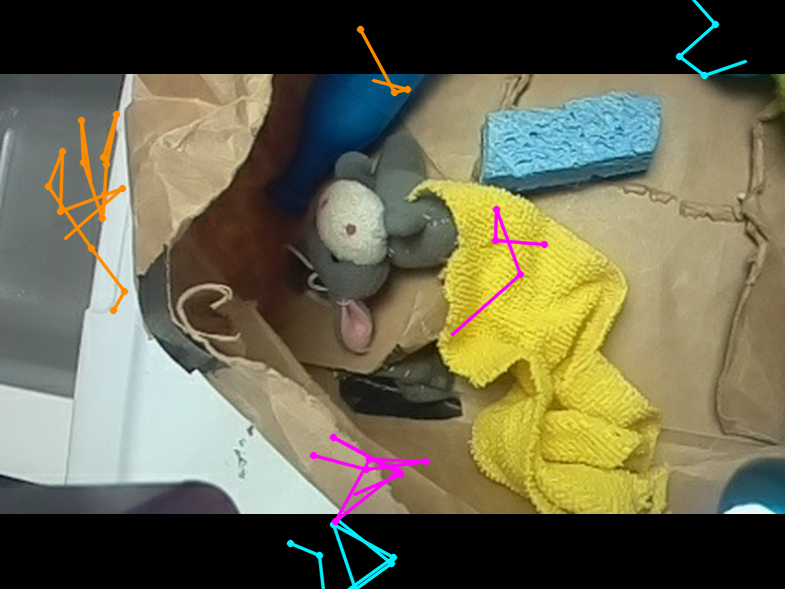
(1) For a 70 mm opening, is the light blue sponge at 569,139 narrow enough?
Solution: Yes.
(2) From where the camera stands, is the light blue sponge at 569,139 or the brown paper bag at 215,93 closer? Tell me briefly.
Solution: The brown paper bag, by the look of it.
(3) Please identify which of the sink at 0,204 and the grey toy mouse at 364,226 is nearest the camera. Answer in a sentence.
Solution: The nearer one is the grey toy mouse.
